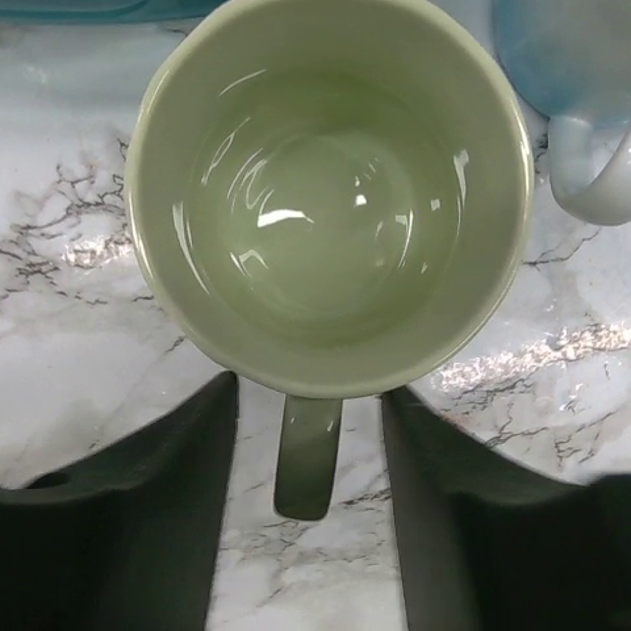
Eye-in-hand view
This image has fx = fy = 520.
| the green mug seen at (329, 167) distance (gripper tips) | 2.9 in |
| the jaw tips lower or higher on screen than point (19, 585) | higher |
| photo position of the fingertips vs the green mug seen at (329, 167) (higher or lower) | lower |
